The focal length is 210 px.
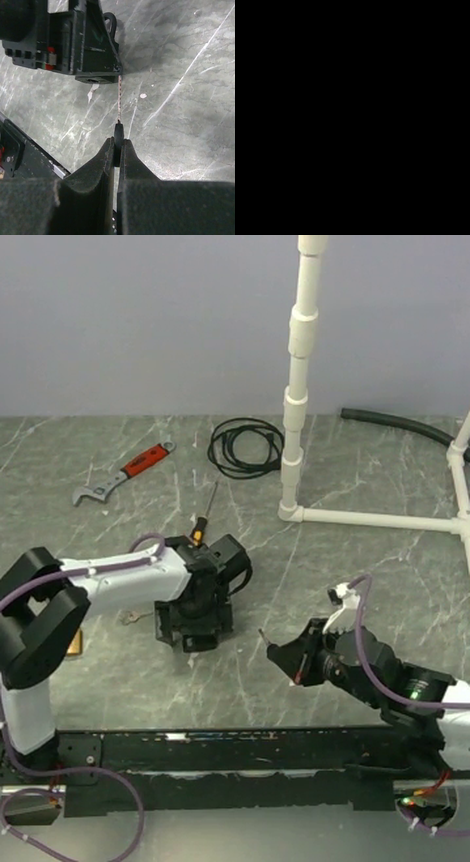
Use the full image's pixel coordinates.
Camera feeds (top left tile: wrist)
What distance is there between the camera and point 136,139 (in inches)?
9.07

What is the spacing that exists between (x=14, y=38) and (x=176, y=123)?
162mm

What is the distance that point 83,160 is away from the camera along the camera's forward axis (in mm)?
287

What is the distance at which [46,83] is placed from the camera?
36.9 cm

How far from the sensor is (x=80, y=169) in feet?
0.30

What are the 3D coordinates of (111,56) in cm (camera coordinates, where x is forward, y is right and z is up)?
(22.5, -0.6, 6.4)

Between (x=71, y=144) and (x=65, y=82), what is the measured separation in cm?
9.7

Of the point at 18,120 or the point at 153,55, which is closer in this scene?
the point at 153,55

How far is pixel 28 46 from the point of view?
18.5cm

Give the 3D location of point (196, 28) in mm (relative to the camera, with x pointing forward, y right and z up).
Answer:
(194, 74, 83)

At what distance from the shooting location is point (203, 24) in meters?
0.19

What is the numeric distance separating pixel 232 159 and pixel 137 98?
11.1cm

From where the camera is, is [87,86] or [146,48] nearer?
[146,48]

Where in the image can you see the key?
[119,105]

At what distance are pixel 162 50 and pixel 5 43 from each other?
0.514 feet

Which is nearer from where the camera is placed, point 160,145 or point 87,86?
point 160,145

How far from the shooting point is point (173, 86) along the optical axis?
20.5cm

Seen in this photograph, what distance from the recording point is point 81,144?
0.957 ft
